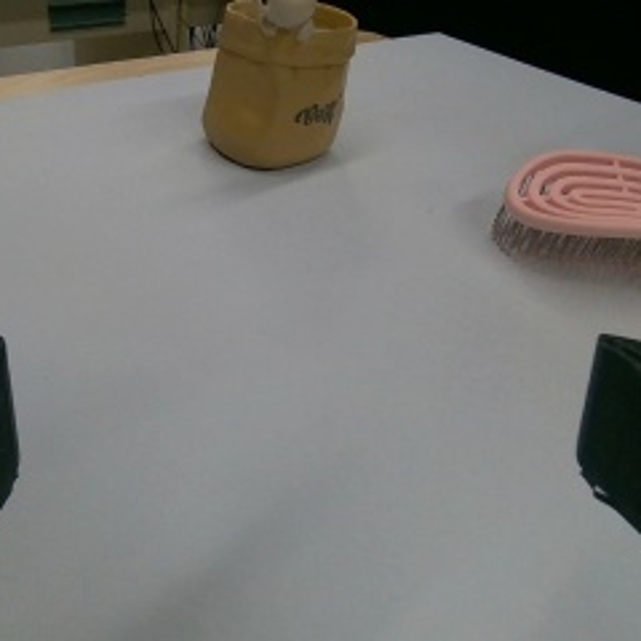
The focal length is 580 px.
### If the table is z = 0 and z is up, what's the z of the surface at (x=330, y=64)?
60 mm

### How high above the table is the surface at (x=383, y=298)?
0 mm

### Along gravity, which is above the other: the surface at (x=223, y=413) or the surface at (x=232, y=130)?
the surface at (x=232, y=130)

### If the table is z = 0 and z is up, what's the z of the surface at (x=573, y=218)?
25 mm

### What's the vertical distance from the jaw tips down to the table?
74 mm

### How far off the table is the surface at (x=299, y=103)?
41 mm

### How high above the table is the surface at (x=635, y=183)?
31 mm

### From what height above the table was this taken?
152 mm

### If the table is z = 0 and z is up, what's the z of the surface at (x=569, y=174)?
28 mm

